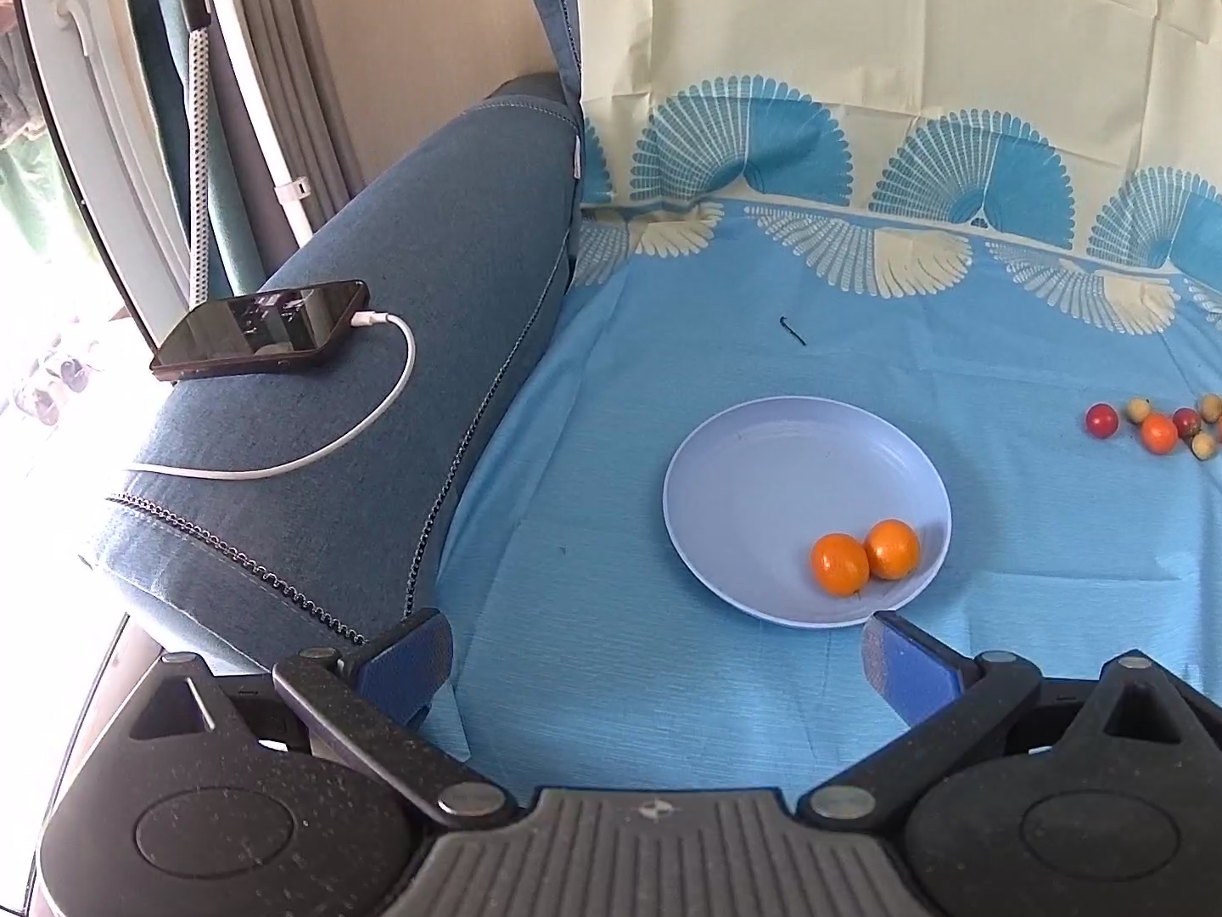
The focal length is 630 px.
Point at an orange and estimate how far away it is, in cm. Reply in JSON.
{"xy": [893, 545], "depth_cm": 37.1}
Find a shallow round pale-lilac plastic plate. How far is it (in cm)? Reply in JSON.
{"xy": [770, 475], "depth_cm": 44.5}
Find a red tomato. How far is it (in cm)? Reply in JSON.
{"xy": [1101, 419], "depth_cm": 44.8}
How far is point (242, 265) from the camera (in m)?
0.711
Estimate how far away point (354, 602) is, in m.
0.299
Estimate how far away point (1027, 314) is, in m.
0.570
